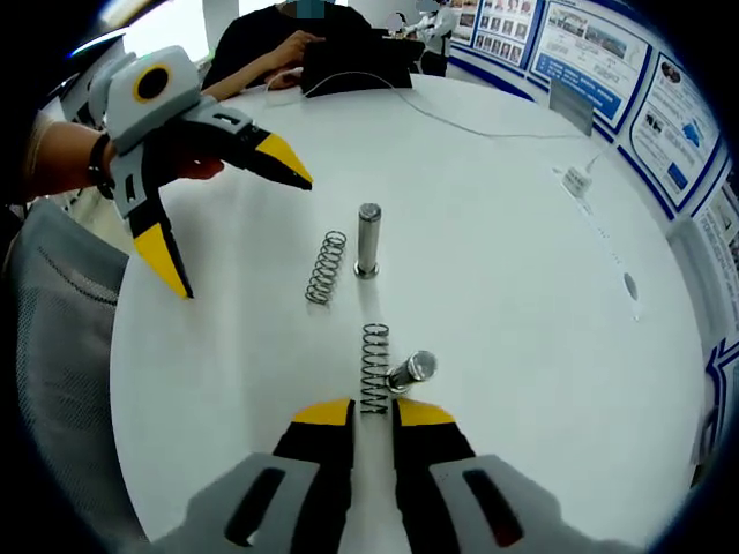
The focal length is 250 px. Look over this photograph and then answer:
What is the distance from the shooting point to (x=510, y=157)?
0.897ft

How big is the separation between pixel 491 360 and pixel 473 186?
0.178 m

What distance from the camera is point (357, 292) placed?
0.532 feet

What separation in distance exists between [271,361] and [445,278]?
5.12 inches

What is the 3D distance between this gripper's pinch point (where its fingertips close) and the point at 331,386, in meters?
0.029

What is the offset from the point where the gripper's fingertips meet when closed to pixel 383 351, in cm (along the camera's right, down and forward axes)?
(0.2, -2.2, 1.9)

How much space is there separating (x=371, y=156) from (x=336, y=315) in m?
0.182

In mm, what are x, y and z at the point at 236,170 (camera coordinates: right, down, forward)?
(-157, -132, 224)

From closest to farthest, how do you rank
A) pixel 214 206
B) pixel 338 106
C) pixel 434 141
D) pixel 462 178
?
1. pixel 214 206
2. pixel 462 178
3. pixel 434 141
4. pixel 338 106

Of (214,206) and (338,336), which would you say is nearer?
(338,336)

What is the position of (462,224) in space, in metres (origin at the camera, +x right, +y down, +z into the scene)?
(0.077, -0.053, 0.198)

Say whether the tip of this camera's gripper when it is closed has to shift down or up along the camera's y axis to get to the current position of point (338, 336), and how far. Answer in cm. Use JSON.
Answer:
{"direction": "up", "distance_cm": 3.0}

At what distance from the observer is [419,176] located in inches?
8.92

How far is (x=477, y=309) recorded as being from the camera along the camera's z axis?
6.34 inches

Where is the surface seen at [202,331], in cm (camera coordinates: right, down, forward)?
(-12.1, 3.3, 14.0)

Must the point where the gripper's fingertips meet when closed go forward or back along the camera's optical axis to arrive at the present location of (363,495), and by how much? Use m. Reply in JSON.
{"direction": "back", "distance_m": 0.024}

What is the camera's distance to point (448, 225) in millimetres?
196

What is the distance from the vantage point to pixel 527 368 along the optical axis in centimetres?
14.1

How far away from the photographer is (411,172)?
0.228 metres

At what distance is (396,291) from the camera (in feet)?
0.538

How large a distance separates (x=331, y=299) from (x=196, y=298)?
0.354 feet

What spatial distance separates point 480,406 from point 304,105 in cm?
46.3

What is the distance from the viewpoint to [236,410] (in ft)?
0.390

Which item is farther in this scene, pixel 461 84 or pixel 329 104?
pixel 461 84

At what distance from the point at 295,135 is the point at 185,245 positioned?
0.635ft

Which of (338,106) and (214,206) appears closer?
(214,206)

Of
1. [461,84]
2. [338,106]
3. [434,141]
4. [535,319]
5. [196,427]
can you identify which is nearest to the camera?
[196,427]
